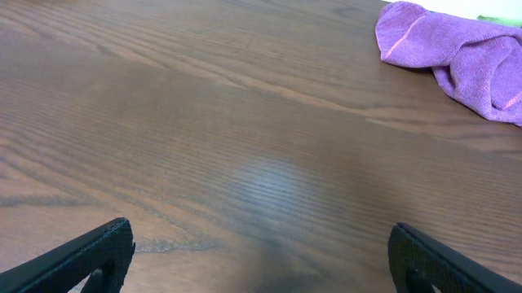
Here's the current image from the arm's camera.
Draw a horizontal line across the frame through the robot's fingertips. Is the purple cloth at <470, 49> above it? Yes
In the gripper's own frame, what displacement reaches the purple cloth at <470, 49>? Right by 0.248 m, up by 0.046 m, forward by 0.259 m
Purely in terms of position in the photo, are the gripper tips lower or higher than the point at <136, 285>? Higher
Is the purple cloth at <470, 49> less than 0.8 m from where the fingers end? Yes
